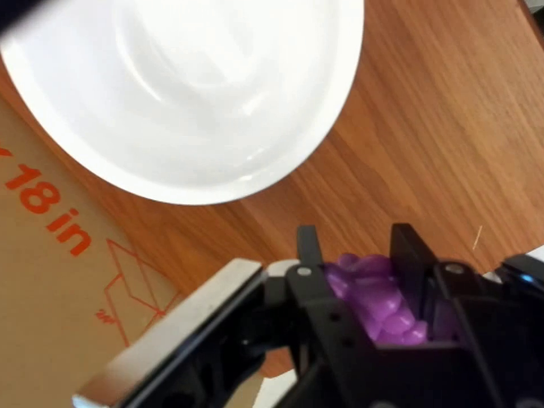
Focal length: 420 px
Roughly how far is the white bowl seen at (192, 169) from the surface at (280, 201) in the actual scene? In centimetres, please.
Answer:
8.1 cm
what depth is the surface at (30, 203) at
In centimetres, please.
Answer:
33.1 cm
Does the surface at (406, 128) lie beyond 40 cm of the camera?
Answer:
No
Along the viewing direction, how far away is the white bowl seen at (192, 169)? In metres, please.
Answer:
0.297 m
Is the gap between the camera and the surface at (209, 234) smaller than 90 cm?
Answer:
Yes
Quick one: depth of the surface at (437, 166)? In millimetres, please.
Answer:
311 mm
